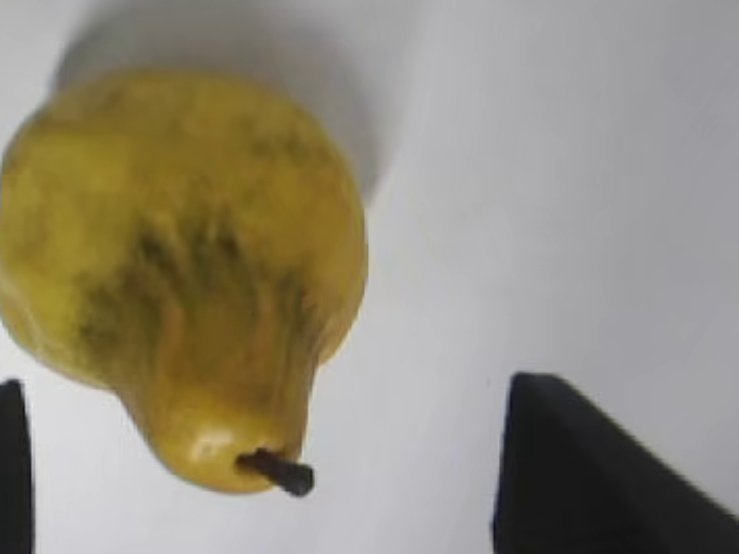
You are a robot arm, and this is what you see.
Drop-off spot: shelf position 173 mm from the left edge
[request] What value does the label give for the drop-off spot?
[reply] 173 mm
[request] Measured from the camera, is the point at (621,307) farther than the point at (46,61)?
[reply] Yes.
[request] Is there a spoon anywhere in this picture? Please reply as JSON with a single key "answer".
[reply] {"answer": "no"}
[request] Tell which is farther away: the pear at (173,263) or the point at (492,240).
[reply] The point at (492,240).
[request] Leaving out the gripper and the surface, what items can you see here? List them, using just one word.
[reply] Pear
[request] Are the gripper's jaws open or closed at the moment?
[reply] Open, spread apart
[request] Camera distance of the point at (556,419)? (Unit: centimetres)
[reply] 10.7 centimetres.
